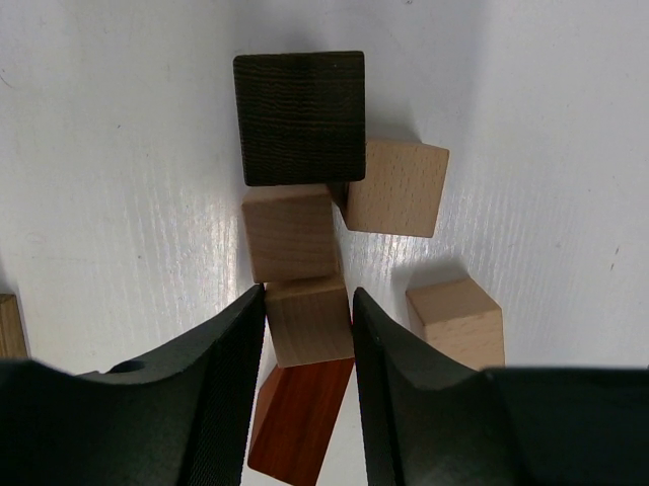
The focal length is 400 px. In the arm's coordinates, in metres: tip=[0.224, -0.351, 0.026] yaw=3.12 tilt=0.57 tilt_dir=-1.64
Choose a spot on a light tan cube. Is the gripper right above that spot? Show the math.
Light tan cube: pixel (310, 322)
Going straight down, the gripper lands at: (307, 292)
Offset right in the picture: about 0.001 m
Offset up in the picture: about -0.005 m
Picture right, in the arm's axes = (cos(yaw), sin(yaw)) = (cos(3.12), sin(3.12)) = (-1.000, 0.022)
Picture up, in the arm's axes = (-sin(yaw), cos(yaw)) = (-0.022, -1.000)
Move = offset right * picture right + offset up * picture up = 0.001 * (-1.000, 0.022) + (-0.005) * (-0.022, -1.000) = (-0.001, 0.005) m
Target = tip + move = (0.224, -0.351) + (-0.001, 0.005) = (0.223, -0.346) m
Length of the move = sqrt((-0.001)^2 + 0.005^2) = 0.005 m
Lined up (within 0.02 m)? 0.005 < 0.02, so yes
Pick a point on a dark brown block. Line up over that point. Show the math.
Dark brown block: pixel (299, 119)
Going straight down, the gripper lands at: (307, 292)
Offset right in the picture: about 0.000 m
Offset up in the picture: about 0.062 m
Picture right, in the arm's axes = (cos(yaw), sin(yaw)) = (cos(3.12), sin(3.12)) = (-1.000, 0.022)
Picture up, in the arm's axes = (-sin(yaw), cos(yaw)) = (-0.022, -1.000)
Move = offset right * picture right + offset up * picture up = 0.000 * (-1.000, 0.022) + 0.062 * (-0.022, -1.000) = (-0.001, -0.062) m
Target = tip + move = (0.224, -0.351) + (-0.001, -0.062) = (0.223, -0.413) m
Length of the move = sqrt((-0.001)^2 + (-0.062)^2) = 0.062 m
Lined up to begin with (within 0.02 m)? 0.062 >= 0.02, so no
